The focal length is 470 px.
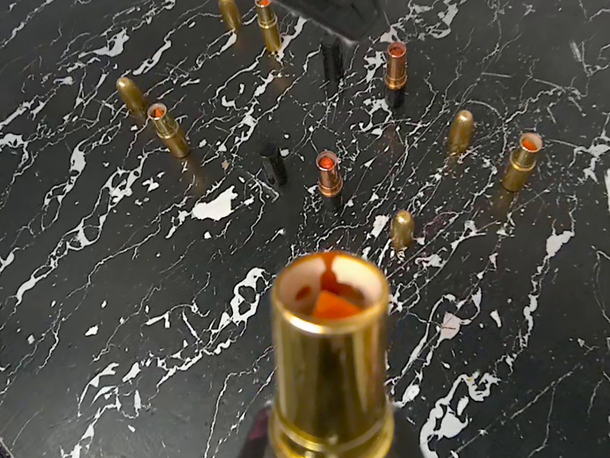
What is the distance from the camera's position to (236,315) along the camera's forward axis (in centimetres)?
38.7

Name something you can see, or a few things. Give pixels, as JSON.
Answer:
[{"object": "gold lipstick", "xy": [332, 356]}]

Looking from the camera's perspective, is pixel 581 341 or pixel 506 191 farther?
pixel 506 191

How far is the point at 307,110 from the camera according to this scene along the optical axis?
1.474ft

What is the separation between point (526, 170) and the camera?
359 mm

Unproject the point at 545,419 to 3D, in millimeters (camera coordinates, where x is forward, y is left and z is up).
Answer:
(328, -166, -119)

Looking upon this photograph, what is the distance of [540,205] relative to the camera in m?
0.380

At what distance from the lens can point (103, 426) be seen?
37.2cm

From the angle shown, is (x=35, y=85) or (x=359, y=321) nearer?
(x=359, y=321)

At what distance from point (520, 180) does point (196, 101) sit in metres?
0.315

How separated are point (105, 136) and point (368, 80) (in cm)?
26.6

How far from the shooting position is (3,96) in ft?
1.672

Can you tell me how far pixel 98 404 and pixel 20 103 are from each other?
0.311 metres

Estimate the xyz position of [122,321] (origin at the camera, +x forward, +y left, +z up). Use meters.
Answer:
(0.399, 0.144, -0.065)

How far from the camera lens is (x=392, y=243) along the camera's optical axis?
38.7cm

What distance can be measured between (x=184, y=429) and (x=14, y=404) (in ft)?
0.444

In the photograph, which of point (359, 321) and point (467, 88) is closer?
point (359, 321)

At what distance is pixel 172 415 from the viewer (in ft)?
1.205
